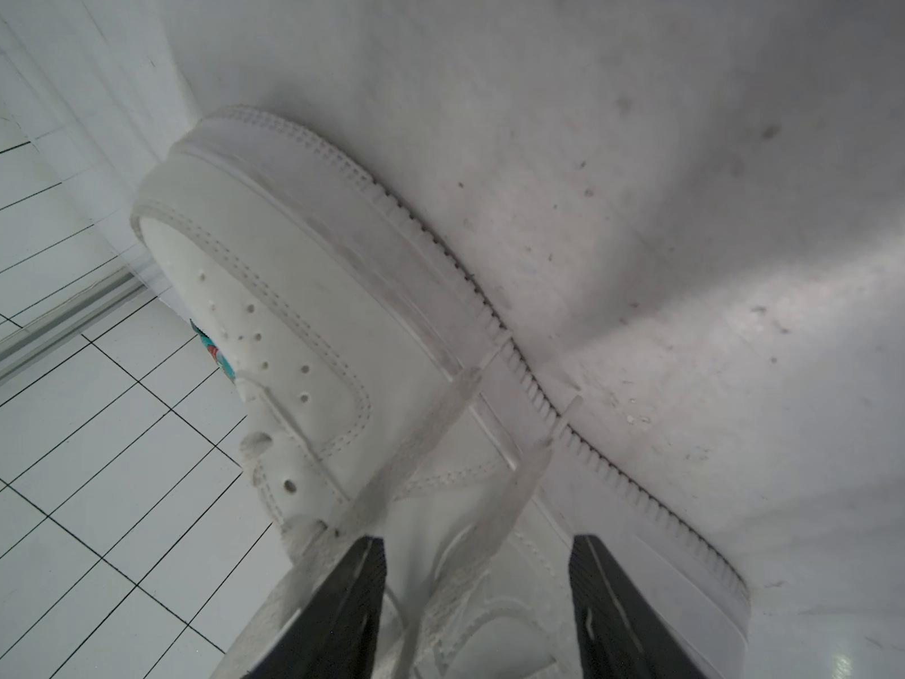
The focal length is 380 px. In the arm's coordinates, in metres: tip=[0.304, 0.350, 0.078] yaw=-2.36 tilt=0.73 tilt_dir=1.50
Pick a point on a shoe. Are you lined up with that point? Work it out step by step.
Shoe: pixel (314, 306)
Going straight down, the gripper lands at: (580, 378)
Offset right in the image ≈ -0.066 m
Offset up in the image ≈ 0.030 m
Image right, in the arm's axes = (cos(yaw), sin(yaw)) = (cos(-2.36), sin(-2.36)) = (-0.710, -0.704)
Image up, in the arm's axes = (-sin(yaw), cos(yaw)) = (0.704, -0.710)
Move = offset right * image right + offset up * image up = -0.066 * (-0.710, -0.704) + 0.030 * (0.704, -0.710) = (0.068, 0.025) m
New position = tip + move = (0.304, 0.350) + (0.068, 0.025) = (0.372, 0.375) m
Distance to move = sqrt(0.068^2 + 0.025^2) = 0.072 m
Lined up (within 0.02 m)? 0.072 >= 0.02, so no
